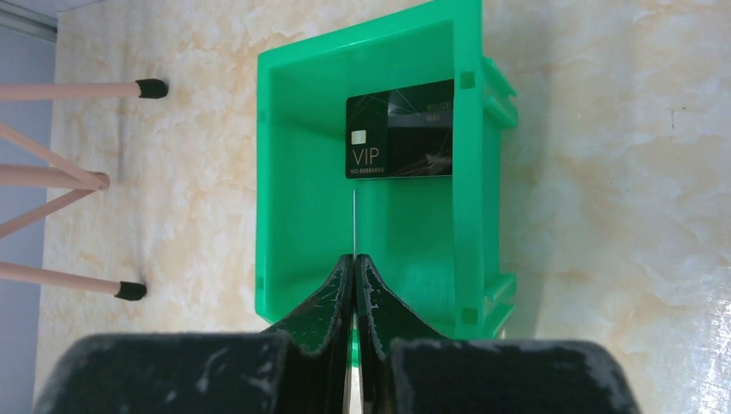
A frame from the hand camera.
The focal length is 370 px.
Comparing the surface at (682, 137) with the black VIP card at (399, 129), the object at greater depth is the black VIP card at (399, 129).
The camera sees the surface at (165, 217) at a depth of 38.7 cm.
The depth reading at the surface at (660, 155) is 17.2 cm.
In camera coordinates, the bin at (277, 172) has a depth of 19.9 cm.
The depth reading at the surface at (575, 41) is 19.0 cm.
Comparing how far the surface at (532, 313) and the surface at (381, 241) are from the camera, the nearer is the surface at (532, 313).
